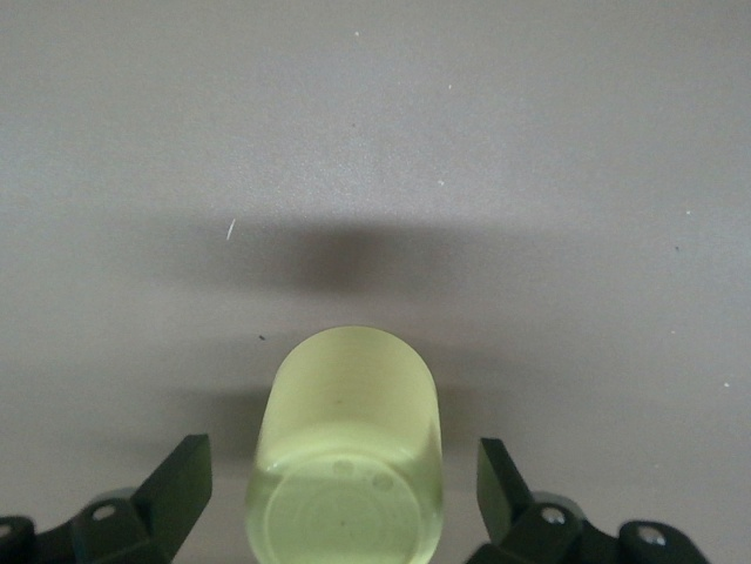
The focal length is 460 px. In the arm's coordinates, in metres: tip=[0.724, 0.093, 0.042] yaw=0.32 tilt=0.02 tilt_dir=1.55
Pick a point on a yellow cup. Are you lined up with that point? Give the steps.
Yellow cup: pixel (345, 469)
Going straight down, the gripper lands at: (348, 449)
Gap right in the picture ~ 0.001 m
Gap up in the picture ~ 0.013 m, after correcting for the viewing angle (in raw pixels, the point is below the landing spot)
Picture right, in the arm's axes = (cos(yaw), sin(yaw)) = (cos(0.32), sin(0.32)) = (0.949, 0.315)
Picture up, in the arm's axes = (-sin(yaw), cos(yaw)) = (-0.315, 0.949)
Move = gap right * picture right + gap up * picture up = 0.001 * (0.949, 0.315) + 0.013 * (-0.315, 0.949) = (-0.003, 0.013) m
New position = tip + move = (0.724, 0.093) + (-0.003, 0.013) = (0.721, 0.106) m
Length of the move = sqrt((-0.003)**2 + 0.013**2) = 0.013 m
Lined up (within 0.02 m)? 0.013 < 0.02, so yes
